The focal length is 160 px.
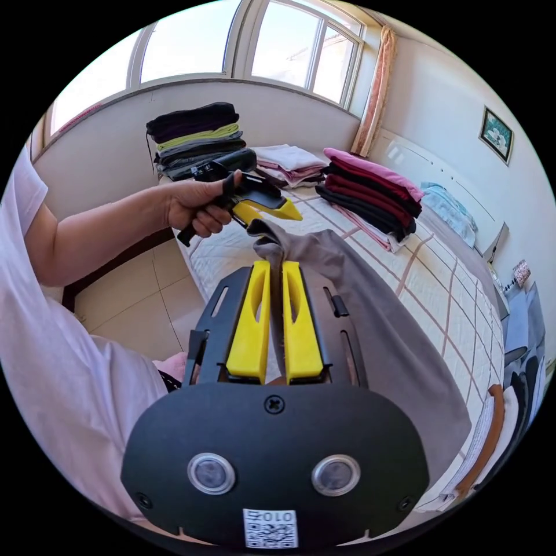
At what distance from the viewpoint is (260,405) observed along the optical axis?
0.044m

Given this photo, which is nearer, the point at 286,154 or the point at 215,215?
the point at 215,215

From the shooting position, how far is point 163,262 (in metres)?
0.947

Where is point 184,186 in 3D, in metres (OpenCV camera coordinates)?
(-0.122, -0.127, 0.169)

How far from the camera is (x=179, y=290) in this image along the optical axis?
85.1 cm

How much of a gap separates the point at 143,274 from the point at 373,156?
2.557 metres

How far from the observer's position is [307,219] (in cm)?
39.0

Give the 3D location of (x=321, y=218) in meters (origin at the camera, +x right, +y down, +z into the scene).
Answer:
(0.115, -0.172, 0.404)

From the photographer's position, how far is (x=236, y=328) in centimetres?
7.6

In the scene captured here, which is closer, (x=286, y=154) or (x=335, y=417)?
(x=335, y=417)

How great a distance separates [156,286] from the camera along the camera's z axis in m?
0.840

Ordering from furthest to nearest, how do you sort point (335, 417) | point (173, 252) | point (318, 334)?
point (173, 252), point (318, 334), point (335, 417)

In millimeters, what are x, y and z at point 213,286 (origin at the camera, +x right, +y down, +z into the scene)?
(-126, 7, 302)

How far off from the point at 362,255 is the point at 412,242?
1.005 feet

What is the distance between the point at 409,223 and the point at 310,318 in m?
0.455

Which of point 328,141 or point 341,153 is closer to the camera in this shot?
point 341,153

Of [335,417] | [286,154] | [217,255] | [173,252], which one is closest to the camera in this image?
[335,417]

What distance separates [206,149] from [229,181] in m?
0.532

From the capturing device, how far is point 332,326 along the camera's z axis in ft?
0.246

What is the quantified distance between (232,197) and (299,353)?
0.673ft

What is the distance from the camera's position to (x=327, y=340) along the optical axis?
0.228 feet

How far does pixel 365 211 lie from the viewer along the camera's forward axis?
0.382 metres
